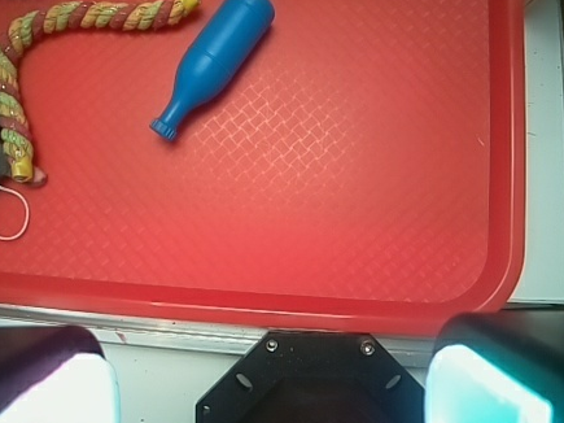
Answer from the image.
Find the real distance, not the image one, between the spot at pixel 35,275 and the spot at pixel 381,123.
roughly 25.7 centimeters

How far does the camera sit from the spot at pixel 381,123?
roughly 29.0 centimeters

What's the straight distance from the spot at pixel 288,24 over to the spot at pixel 182,335?
roughly 22.4 centimeters

How far away does the spot at pixel 35,275 sit from the point where this was shot?
roughly 27.9 centimeters

How distant is the spot at pixel 31,216 from the spot at pixel 445,199?
roughly 28.1 centimeters

So is the spot at pixel 288,24 further from the camera than 12 centimeters, would you say? Return a boolean.
true

What's the depth to the spot at pixel 31,216?
roughly 28.2 centimeters

